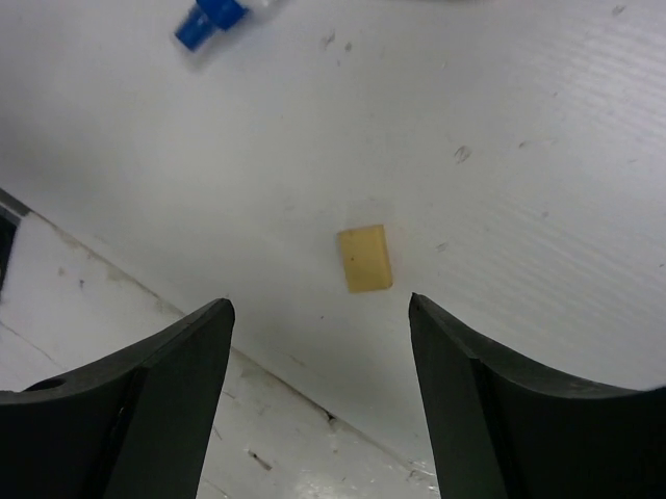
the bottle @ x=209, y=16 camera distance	20 cm.
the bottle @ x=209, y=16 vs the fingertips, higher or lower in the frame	Higher.
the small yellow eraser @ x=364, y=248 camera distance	21 cm.
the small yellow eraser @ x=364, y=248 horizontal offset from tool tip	Right: 2 cm.
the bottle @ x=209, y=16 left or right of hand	Left.
